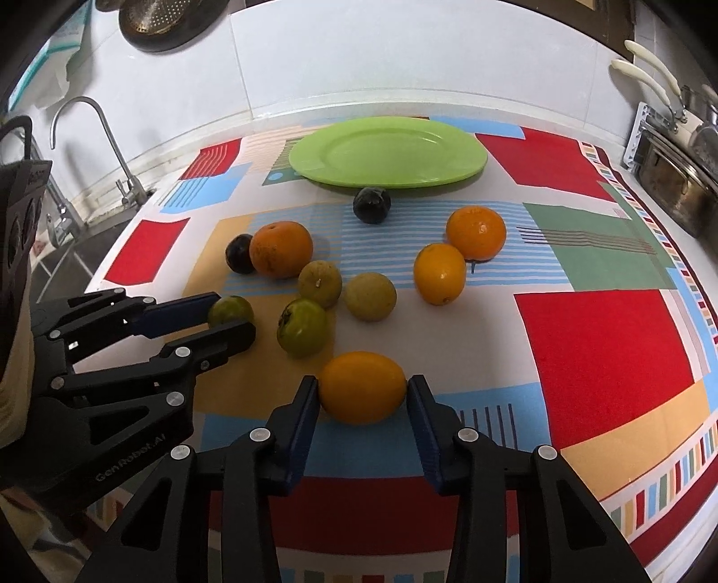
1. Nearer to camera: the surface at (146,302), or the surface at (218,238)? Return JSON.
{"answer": "surface at (146,302)"}
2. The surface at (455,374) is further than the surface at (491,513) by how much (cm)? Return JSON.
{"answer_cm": 9.0}
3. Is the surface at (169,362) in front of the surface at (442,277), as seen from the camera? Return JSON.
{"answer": true}
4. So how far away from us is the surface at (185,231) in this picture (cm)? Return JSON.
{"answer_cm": 23.9}
